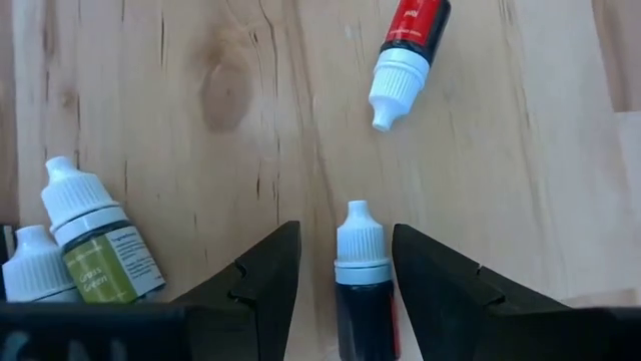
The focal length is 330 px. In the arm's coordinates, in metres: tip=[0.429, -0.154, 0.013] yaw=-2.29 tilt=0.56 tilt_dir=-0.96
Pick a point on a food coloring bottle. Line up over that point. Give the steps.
Food coloring bottle: pixel (363, 286)
Where the gripper would land: (352, 240)
Offset right in the image ≈ 0.000 m
Offset up in the image ≈ -0.013 m
Image right, in the arm's axes = (cos(yaw), sin(yaw)) = (cos(-2.29), sin(-2.29)) = (-0.659, -0.752)
Image up, in the arm's axes = (-sin(yaw), cos(yaw)) = (0.752, -0.659)
Move = offset right · image right + offset up · image up = 0.000 · (-0.659, -0.752) + (-0.013) · (0.752, -0.659) = (-0.010, 0.009) m
Goal = tip + move = (0.429, -0.154) + (-0.010, 0.009) = (0.419, -0.145) m
Length of the move = √((-0.010)² + 0.009²) = 0.013 m
Lined up before the move (within 0.02 m)? 0.013 < 0.02, so yes
